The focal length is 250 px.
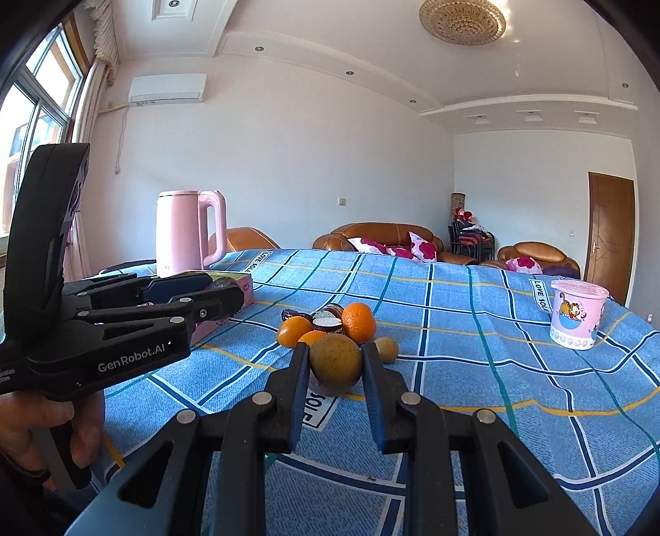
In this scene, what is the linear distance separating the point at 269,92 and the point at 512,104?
3.19 metres

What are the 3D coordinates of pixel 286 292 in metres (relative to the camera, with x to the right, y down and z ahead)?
(-0.086, 0.016, 0.457)

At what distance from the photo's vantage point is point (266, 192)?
2419 millimetres

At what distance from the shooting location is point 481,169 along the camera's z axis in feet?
11.70

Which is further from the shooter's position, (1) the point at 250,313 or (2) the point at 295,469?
(1) the point at 250,313

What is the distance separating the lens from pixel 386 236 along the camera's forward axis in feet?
9.77

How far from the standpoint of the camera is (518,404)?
14.4 cm

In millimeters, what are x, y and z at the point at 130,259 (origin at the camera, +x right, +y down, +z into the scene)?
(-1884, -232, 1799)

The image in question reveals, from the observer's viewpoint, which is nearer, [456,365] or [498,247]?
[456,365]

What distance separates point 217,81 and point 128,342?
9.674ft

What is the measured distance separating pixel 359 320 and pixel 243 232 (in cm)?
133.3

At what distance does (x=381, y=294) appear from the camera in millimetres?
426

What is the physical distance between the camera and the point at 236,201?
227.4 cm

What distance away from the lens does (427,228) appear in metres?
3.80

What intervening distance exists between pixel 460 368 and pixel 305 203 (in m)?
2.68

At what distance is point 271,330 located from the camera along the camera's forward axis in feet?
1.00

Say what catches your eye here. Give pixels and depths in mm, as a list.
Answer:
- counter (495, 371): 202 mm
- greenish-brown round fruit (335, 364): 102 mm

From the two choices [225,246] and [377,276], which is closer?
[377,276]
